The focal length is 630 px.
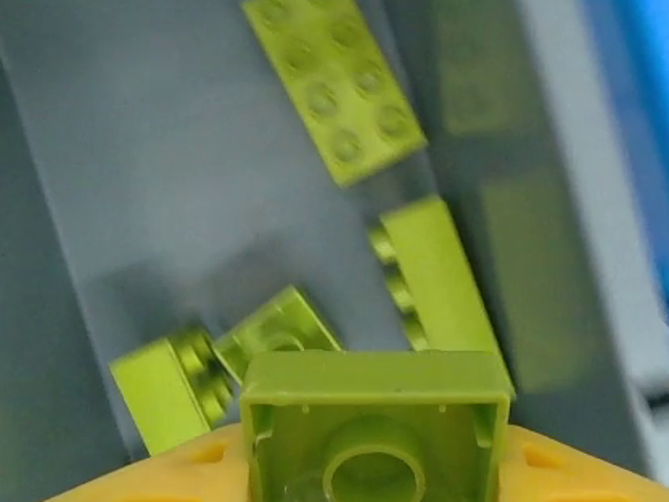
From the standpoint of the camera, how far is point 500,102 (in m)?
0.129

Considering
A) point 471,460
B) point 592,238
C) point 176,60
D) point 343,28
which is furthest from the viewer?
point 176,60

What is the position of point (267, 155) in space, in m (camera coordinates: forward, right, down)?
(0.215, -0.023, -0.033)

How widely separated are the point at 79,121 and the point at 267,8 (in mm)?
75

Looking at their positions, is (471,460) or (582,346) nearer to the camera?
(471,460)

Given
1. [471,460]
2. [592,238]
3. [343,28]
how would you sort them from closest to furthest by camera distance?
1. [471,460]
2. [592,238]
3. [343,28]

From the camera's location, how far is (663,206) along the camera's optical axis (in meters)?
0.117

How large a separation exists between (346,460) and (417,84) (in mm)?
147

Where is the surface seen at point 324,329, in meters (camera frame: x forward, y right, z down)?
(0.196, -0.003, 0.024)

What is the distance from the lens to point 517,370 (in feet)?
0.598

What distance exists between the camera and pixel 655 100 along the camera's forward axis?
11.1 cm

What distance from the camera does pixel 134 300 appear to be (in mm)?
218

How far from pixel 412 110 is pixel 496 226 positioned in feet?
0.223

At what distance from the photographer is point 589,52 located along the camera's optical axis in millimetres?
103

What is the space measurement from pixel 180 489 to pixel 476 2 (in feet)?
0.342

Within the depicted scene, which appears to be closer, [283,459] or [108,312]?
[283,459]

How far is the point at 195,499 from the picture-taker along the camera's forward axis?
0.234ft

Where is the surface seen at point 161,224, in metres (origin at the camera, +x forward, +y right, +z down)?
(0.216, -0.058, -0.009)

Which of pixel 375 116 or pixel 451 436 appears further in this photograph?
pixel 375 116

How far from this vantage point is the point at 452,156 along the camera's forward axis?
184 millimetres

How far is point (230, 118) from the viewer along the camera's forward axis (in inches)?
8.43

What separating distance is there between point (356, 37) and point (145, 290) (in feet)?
0.358

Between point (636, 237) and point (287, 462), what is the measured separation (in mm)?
69
